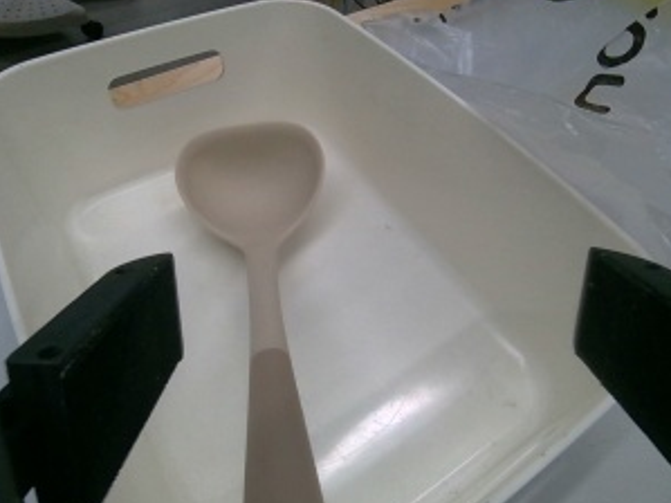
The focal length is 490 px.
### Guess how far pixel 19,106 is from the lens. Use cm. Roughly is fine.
Pixel 19,106 sits about 24 cm away.

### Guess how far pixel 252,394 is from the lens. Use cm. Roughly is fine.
Pixel 252,394 sits about 16 cm away.

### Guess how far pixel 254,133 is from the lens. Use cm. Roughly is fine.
Pixel 254,133 sits about 29 cm away.

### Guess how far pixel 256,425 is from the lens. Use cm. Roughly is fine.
Pixel 256,425 sits about 14 cm away.

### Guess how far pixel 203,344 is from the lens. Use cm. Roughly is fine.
Pixel 203,344 sits about 25 cm away.

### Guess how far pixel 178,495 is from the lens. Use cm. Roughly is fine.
Pixel 178,495 sits about 21 cm away.

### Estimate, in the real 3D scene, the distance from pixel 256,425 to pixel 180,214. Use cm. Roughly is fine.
That's roughly 19 cm.

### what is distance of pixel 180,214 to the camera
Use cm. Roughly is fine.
The camera is 30 cm from pixel 180,214.

